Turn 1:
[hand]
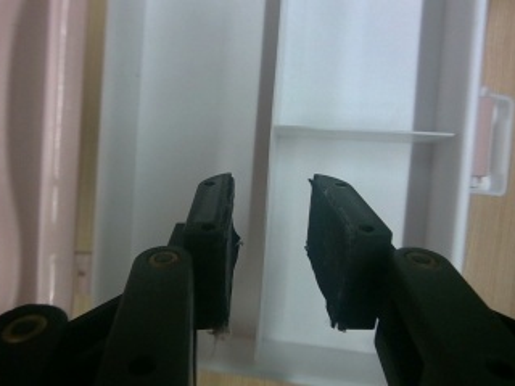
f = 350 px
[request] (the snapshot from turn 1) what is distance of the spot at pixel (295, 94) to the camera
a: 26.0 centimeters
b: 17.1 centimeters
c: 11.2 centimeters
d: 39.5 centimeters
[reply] b
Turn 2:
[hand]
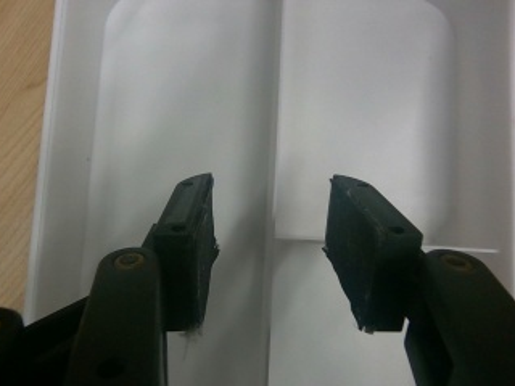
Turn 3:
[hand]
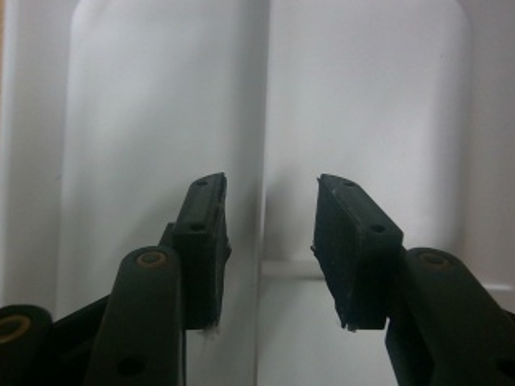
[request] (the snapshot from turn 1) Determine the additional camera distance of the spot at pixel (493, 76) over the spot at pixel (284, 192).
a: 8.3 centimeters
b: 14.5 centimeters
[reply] a
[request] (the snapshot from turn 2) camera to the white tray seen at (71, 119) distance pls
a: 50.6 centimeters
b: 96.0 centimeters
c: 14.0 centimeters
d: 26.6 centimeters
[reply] c
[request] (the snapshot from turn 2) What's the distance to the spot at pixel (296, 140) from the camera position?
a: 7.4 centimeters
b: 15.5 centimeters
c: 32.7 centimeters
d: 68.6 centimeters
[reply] b
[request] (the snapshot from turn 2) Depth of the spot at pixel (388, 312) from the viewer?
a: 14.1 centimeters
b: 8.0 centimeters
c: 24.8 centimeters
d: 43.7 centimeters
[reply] b
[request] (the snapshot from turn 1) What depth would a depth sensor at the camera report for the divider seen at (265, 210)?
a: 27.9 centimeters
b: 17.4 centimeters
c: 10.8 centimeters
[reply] b
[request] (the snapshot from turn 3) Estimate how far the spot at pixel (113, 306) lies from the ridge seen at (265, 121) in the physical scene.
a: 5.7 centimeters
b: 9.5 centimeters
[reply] b
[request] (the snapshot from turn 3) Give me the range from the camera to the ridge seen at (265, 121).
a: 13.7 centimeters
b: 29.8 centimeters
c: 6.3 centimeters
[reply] a
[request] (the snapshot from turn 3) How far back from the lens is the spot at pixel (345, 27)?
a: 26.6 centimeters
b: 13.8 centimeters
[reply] b
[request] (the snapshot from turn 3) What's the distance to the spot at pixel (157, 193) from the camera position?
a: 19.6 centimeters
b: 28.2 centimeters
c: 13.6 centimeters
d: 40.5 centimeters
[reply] c
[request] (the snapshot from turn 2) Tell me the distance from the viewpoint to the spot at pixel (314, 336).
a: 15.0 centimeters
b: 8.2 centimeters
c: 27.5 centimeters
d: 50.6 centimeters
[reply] a
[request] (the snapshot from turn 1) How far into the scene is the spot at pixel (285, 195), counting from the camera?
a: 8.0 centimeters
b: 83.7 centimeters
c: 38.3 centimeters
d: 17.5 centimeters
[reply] d
